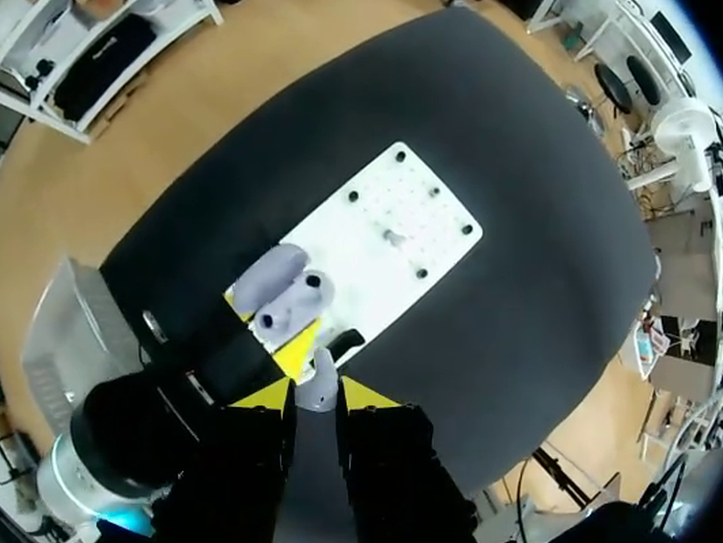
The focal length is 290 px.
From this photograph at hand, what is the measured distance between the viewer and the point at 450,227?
33.8 cm

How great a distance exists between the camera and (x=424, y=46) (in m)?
0.353

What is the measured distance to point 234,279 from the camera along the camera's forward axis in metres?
0.334

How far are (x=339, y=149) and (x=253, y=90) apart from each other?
1.131m

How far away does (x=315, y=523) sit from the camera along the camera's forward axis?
1.051 feet

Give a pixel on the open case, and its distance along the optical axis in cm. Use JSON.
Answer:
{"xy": [288, 295], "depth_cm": 15.0}

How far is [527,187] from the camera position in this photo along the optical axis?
350 millimetres

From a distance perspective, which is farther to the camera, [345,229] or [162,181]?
[162,181]

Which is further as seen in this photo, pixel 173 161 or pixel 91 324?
pixel 173 161

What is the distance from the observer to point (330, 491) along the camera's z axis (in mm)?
326

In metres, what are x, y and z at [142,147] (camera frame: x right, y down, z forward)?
(-1.113, -0.663, 1.069)

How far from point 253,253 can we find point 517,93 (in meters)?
0.479

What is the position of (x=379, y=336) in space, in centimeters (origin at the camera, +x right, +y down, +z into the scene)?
(2.3, 7.7, 33.7)

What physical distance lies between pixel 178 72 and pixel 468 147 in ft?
5.469

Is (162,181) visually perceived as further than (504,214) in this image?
Yes

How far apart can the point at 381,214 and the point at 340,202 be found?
0.165 feet

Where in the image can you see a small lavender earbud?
(315, 392)

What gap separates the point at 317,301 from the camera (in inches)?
5.94

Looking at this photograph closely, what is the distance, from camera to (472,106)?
0.351 metres
